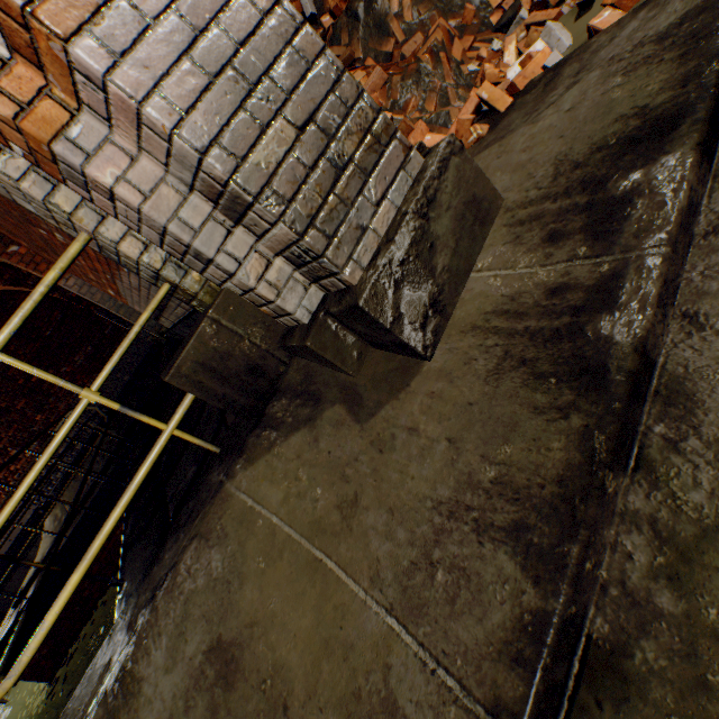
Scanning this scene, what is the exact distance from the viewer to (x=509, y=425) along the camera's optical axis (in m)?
1.08

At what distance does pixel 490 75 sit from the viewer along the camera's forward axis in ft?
9.49

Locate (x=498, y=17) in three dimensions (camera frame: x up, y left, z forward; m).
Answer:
(3.38, -1.37, 3.55)

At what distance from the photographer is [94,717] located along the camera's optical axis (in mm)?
1384

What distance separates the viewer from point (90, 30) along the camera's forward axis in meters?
0.94

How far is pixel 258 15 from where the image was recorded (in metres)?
1.17

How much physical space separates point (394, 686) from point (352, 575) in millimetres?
308

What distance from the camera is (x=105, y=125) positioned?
1.18 meters

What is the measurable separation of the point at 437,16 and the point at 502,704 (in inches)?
200

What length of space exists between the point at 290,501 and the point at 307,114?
4.78 feet

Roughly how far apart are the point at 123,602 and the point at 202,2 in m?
3.55

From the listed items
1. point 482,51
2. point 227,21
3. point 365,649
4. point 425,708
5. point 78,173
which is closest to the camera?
point 425,708

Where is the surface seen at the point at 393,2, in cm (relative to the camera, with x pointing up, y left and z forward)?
(359, -34, 362)

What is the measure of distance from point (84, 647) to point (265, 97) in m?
11.1

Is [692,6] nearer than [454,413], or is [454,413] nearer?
[454,413]

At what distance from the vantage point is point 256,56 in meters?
1.17

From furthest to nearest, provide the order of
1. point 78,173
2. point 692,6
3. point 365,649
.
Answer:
1. point 692,6
2. point 78,173
3. point 365,649

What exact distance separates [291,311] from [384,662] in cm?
123

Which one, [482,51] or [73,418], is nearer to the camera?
[73,418]

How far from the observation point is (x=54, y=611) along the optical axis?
5.18 feet

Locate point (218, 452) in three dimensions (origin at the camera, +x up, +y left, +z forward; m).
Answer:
(-0.50, 0.76, 1.93)

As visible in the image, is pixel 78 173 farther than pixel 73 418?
No

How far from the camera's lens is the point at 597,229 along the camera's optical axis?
1.22 m
